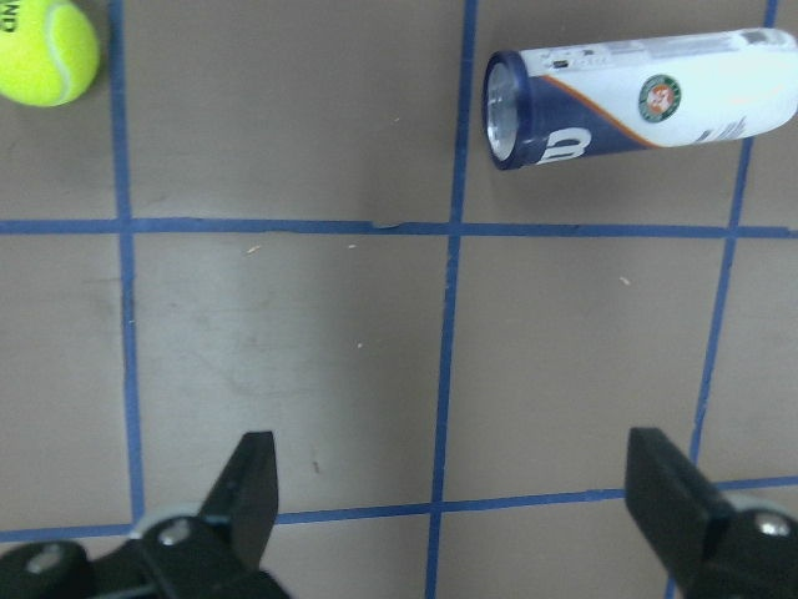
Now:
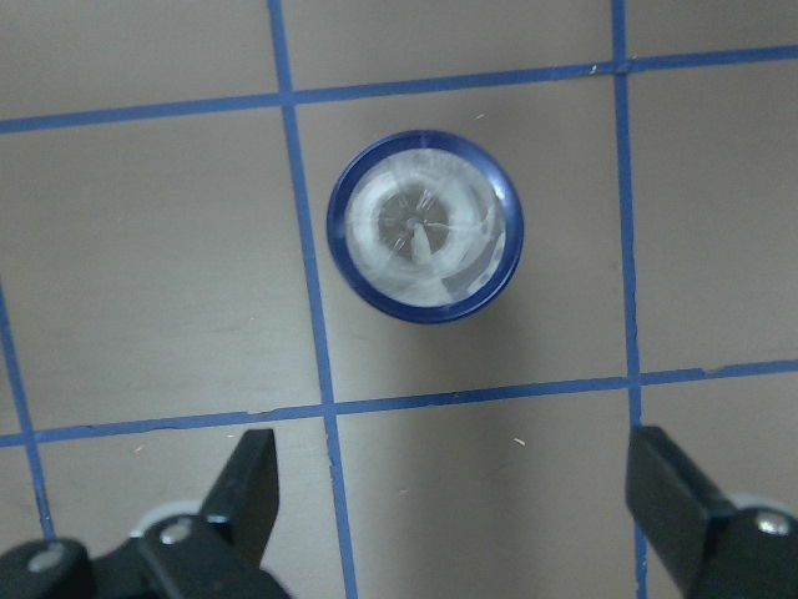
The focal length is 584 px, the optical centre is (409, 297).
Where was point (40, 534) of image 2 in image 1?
[118, 340]
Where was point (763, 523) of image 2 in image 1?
on the gripper
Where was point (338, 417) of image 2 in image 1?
[462, 237]
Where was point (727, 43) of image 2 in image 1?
out of view
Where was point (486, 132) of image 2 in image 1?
out of view
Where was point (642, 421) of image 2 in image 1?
[732, 271]
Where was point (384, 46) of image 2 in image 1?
out of view
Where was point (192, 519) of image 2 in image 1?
on the gripper
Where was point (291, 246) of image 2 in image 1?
[444, 47]
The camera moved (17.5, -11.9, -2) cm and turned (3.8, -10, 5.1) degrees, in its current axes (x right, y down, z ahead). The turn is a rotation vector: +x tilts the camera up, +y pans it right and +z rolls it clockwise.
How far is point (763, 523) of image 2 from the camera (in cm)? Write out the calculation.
In image 1: it moves with the camera, so can't triangulate
Depth ≈ 9.8 cm
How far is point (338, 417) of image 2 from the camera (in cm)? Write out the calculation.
In image 1: (462, 237)
Lens distortion: small
Corrected for the turn = (462, 237) rotated by (-3.8, 10, -5.1) degrees = (563, 266)
Parallax in x = 563 - 338 = 225 px
Pixels from centre = 563 - 409 = 154 px
Depth = (focal length × move right - pixels from centre × move ahead) / parallax = (584 × 17.5 - 154 × (-2)) / 225 = (10220 - (-308)) / 225 = 10528 / 225 = 46.8 cm
